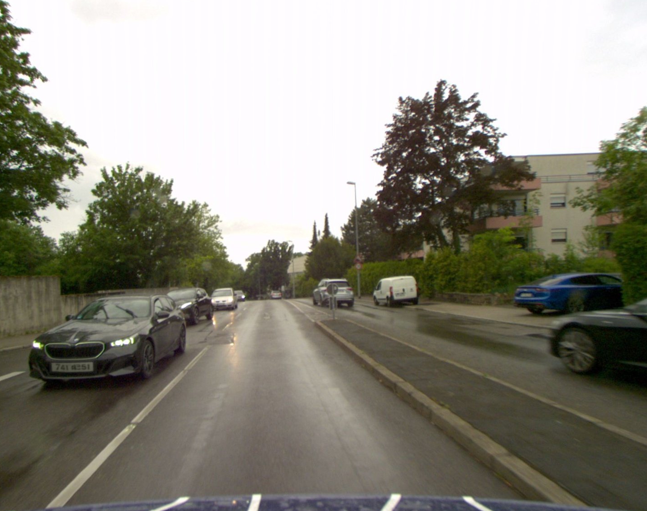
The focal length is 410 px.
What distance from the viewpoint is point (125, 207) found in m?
35.1

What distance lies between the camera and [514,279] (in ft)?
70.6

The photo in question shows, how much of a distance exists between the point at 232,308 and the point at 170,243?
12.8 metres

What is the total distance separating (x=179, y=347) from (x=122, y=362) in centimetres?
339

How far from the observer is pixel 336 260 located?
172 ft

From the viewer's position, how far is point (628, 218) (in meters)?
14.6

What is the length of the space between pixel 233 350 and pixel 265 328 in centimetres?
441

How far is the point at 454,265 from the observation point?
981 inches

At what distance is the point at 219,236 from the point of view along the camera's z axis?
6313 cm

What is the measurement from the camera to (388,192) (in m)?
32.2

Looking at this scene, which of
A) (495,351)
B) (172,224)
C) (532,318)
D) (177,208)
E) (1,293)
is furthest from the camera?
(177,208)

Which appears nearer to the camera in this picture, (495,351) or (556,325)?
(556,325)

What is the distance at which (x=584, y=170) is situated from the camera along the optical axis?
37900 millimetres

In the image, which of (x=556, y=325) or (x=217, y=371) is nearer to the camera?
(x=217, y=371)

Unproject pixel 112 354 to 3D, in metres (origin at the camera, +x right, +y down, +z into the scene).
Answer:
(-3.40, 1.58, 6.05)

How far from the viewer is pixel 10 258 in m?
35.2

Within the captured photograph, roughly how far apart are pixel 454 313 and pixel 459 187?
1474 cm

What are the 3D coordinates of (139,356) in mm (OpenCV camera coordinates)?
(-3008, 1636, 6198)

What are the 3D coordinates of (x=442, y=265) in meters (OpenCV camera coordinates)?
(6.65, 0.70, 25.53)

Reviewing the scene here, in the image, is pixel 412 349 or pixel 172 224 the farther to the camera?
pixel 172 224

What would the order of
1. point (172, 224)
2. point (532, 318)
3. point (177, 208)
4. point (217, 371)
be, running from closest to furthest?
point (217, 371)
point (532, 318)
point (172, 224)
point (177, 208)

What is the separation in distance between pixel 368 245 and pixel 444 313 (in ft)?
138

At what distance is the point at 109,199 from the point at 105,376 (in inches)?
1259
